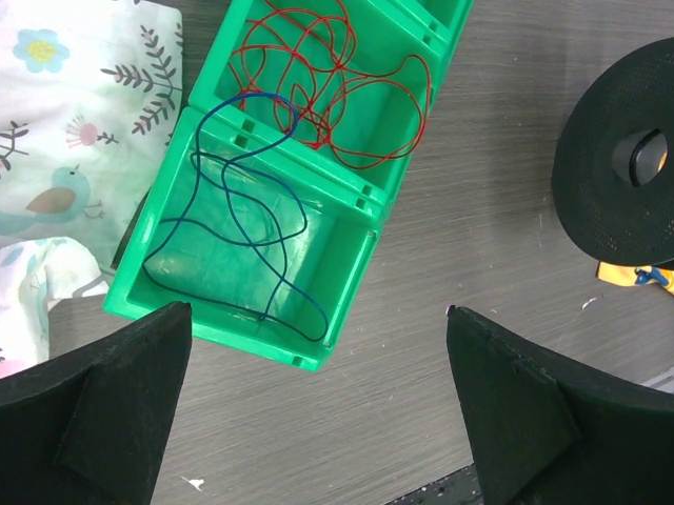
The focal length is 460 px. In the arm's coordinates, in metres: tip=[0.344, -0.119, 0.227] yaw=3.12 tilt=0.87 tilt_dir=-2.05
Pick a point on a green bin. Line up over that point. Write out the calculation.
Green bin: pixel (228, 324)
Where the gripper would land: (188, 251)
Offset right in the picture: about 0.013 m
Offset up in the picture: about -0.044 m
Picture right, in the arm's axes = (cos(yaw), sin(yaw)) = (cos(3.12), sin(3.12)) = (-1.000, 0.022)
Picture up, in the arm's axes = (-sin(yaw), cos(yaw)) = (-0.022, -1.000)
Move = offset right * picture right + offset up * picture up = 0.013 * (-1.000, 0.022) + (-0.044) * (-0.022, -1.000) = (-0.012, 0.044) m
New position = tip + move = (0.344, -0.119) + (-0.012, 0.044) = (0.332, -0.075) m
Length of the move = sqrt((-0.012)^2 + 0.044^2) = 0.046 m
Lined up before the move (within 0.02 m)? 0.046 >= 0.02, so no
